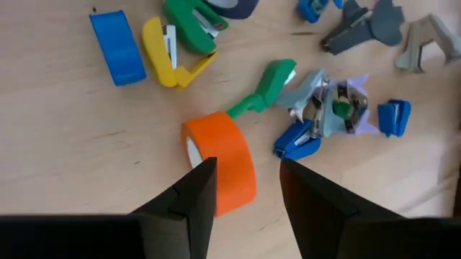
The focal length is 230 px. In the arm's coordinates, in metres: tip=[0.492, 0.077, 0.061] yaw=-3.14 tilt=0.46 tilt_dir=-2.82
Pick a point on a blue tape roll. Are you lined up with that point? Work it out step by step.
Blue tape roll: at (111, 27)
Spot straight below the gripper: (235, 157)
Error right in the image: about -0.054 m
Error up in the image: about 0.068 m
Image right, in the arm's axes = (cos(yaw), sin(yaw)) = (cos(-3.14), sin(-3.14)) = (-1.000, -0.002)
Image up, in the arm's axes = (-sin(yaw), cos(yaw)) = (0.002, -1.000)
Move = error right * image right + error up * image up = -0.054 * (-1.000, -0.002) + 0.068 * (0.002, -1.000) = (0.054, -0.068) m
Target = tip + move = (0.492, 0.077) + (0.054, -0.068) = (0.546, 0.009) m
Distance to move = sqrt(0.054^2 + (-0.068)^2) = 0.087 m
Lined up (within 0.02 m)? 0.087 >= 0.02, so no
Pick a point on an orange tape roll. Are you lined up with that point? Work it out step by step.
Orange tape roll: at (212, 137)
Spot straight below the gripper: (235, 157)
Error right in the image: about -0.010 m
Error up in the image: about 0.011 m
Image right, in the arm's axes = (cos(yaw), sin(yaw)) = (cos(-3.14), sin(-3.14)) = (-1.000, -0.002)
Image up, in the arm's axes = (-sin(yaw), cos(yaw)) = (0.002, -1.000)
Move = error right * image right + error up * image up = -0.010 * (-1.000, -0.002) + 0.011 * (0.002, -1.000) = (0.010, -0.011) m
Target = tip + move = (0.492, 0.077) + (0.010, -0.011) = (0.502, 0.066) m
Distance to move = sqrt(0.010^2 + (-0.011)^2) = 0.015 m
Lined up (within 0.02 m)? 0.015 < 0.02, so yes
